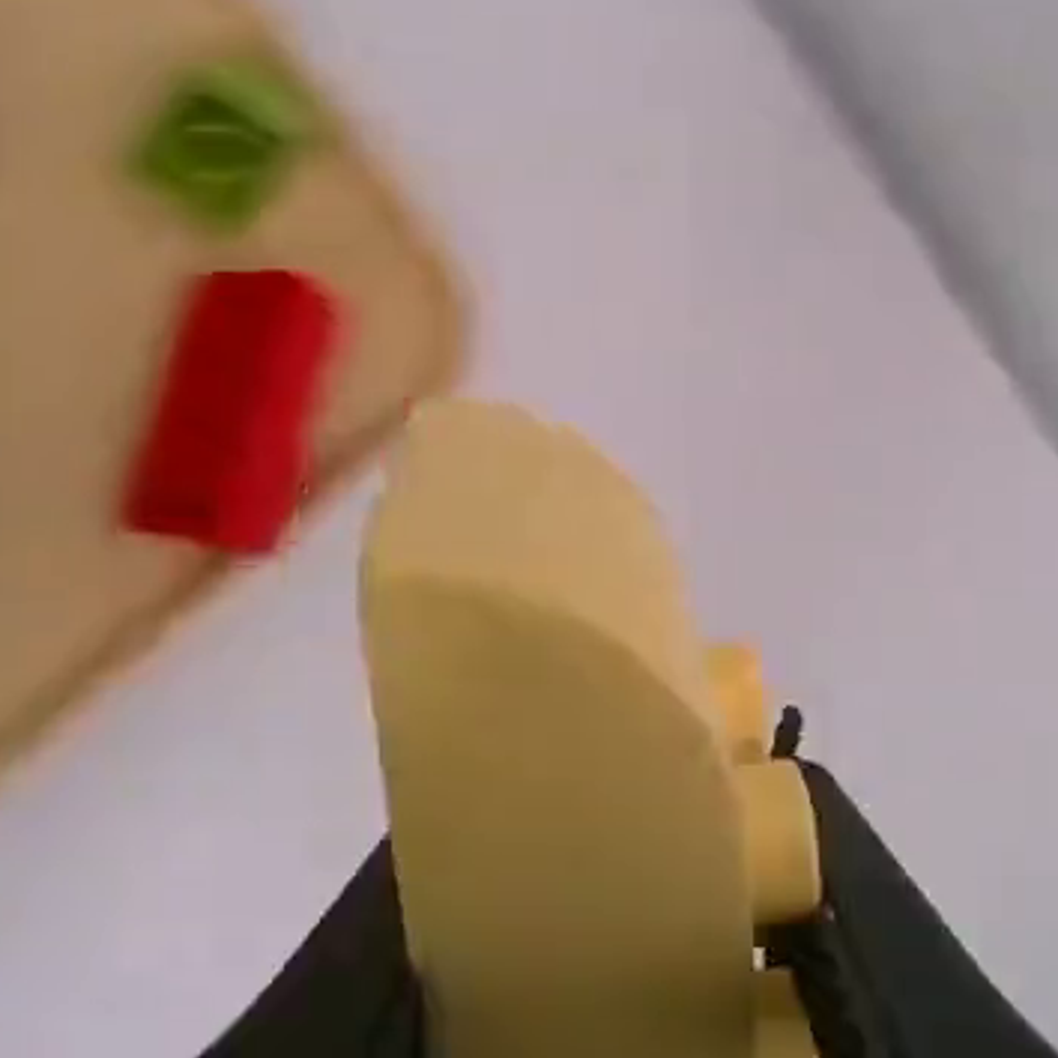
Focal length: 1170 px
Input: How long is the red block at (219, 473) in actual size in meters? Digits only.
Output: 0.063
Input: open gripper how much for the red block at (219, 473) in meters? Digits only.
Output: 0.036
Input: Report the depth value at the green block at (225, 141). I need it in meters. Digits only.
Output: 0.280
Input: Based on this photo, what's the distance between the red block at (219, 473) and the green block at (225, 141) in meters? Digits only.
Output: 0.082
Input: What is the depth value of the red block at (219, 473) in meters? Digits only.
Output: 0.258
